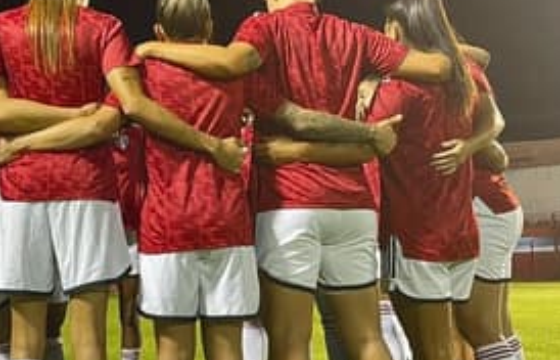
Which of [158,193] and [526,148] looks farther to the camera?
[526,148]

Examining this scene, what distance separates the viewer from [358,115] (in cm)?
386

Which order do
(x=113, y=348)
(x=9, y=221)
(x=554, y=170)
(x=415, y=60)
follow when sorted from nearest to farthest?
(x=9, y=221) → (x=415, y=60) → (x=113, y=348) → (x=554, y=170)

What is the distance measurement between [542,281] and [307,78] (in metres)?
40.0

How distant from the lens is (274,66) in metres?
3.15

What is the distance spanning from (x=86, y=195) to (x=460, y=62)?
1.74 metres

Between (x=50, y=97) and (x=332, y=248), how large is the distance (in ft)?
4.03

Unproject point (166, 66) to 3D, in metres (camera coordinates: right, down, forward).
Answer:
(-0.42, -0.42, 2.92)

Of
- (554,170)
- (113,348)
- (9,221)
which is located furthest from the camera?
(554,170)

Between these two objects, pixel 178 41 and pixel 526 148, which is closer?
pixel 178 41

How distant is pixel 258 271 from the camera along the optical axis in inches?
121

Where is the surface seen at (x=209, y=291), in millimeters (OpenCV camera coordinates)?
(-258, 405, 2835)

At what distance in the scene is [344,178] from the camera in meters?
3.13

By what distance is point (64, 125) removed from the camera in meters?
2.76

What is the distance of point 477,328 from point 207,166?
5.61 feet

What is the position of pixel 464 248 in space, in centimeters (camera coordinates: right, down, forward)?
(77, 29, 347)

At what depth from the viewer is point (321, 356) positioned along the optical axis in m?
9.02

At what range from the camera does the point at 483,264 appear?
4.07 meters

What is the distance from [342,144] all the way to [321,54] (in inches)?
14.8

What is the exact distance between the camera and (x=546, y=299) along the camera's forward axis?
21.5 meters

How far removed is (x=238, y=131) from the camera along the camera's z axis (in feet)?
9.92

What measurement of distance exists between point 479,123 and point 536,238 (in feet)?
146

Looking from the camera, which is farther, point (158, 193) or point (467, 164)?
point (467, 164)
